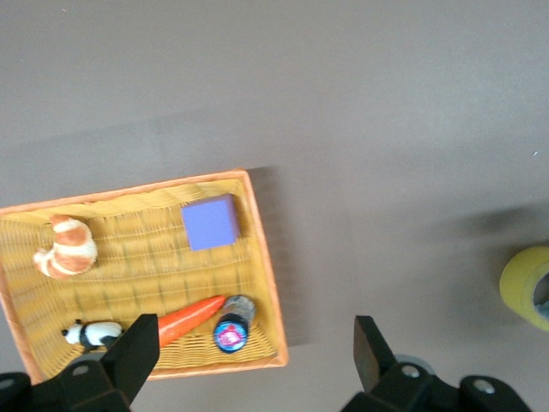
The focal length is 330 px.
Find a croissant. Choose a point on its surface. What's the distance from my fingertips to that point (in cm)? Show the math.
Where the fingertips would meet: at (256, 335), depth ~ 16.4 cm
Croissant: at (73, 253), depth ~ 47.5 cm
Forward = object depth - fingertip depth = 47.5 - 16.4 = 31.1 cm
Right of the fingertips ~ -28.3 cm
Down from the fingertips ~ 0.1 cm
Total distance = sqrt(forward**2 + right**2 + down**2) = sqrt(31.1**2 + (-28.3)**2 + 0.1**2) = 42.0 cm
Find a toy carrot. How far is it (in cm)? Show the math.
Pixel: (180, 322)
Edges: (184, 308), (195, 327)
Size in the image = sqrt((195 - 184)**2 + (327 - 308)**2) = 22 px
Real size ~ 3.3 cm
Depth = focal length * real size / size in the image = 330 * 3.3 / 22 = 49.5 cm
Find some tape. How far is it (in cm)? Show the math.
Pixel: (525, 278)
Edges: (524, 251), (524, 318)
Size in the image = 318 - 251 = 67 px
Real size ~ 9.5 cm
Depth = focal length * real size / size in the image = 330 * 9.5 / 67 = 46.8 cm
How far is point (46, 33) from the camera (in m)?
0.481
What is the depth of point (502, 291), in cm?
49.9
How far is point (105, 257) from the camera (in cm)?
52.4
